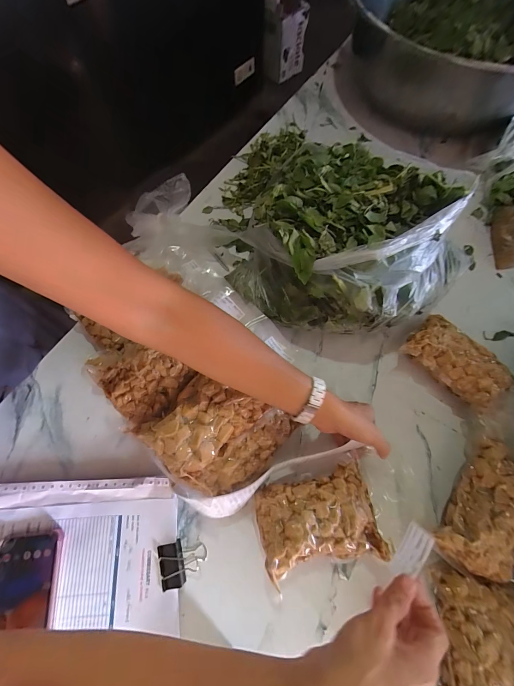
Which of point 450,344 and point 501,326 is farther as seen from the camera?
point 501,326

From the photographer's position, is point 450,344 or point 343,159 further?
point 343,159

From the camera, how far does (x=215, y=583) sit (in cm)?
38.1

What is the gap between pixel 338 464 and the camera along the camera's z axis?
1.353 ft

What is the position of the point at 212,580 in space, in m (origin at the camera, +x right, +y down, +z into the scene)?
(-0.058, 0.315, 0.383)

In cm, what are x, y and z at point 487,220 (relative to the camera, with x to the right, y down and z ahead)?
(45.7, -24.2, 57.3)

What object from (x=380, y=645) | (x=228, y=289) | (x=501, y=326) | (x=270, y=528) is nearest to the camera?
(x=380, y=645)

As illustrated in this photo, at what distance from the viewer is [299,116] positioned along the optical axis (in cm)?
66.5

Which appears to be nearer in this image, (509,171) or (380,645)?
(380,645)

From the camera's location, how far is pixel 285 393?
31.1 cm

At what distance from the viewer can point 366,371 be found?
1.563 ft

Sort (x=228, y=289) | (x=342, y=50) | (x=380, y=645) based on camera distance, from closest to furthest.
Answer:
1. (x=380, y=645)
2. (x=228, y=289)
3. (x=342, y=50)

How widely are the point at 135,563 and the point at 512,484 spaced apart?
0.49m

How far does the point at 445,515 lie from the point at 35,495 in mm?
562

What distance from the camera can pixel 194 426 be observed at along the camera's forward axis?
330 millimetres

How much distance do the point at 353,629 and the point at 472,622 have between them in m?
0.23

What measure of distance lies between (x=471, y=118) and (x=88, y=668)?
961 mm

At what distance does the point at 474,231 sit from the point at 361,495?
55.2 centimetres

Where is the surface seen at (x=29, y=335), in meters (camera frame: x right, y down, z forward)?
(-0.377, -0.012, 0.477)

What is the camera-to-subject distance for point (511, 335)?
19.40 inches

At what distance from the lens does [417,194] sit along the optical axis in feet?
1.50

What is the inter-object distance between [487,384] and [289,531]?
33.3 centimetres

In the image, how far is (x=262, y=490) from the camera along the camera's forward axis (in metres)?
0.39
